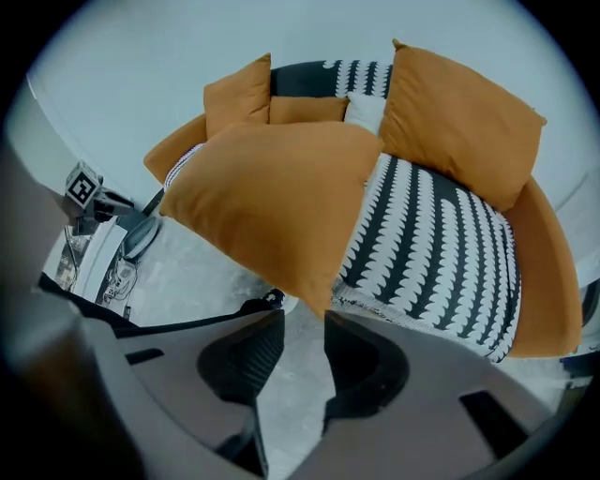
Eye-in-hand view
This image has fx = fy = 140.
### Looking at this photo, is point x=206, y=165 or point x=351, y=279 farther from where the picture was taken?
Point x=206, y=165 lies farther out.

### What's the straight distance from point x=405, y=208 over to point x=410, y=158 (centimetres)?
It's about 21.9 cm.

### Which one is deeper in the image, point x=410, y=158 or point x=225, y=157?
The farther one is point x=410, y=158.

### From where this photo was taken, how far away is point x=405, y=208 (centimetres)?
The depth is 25.6 cm.

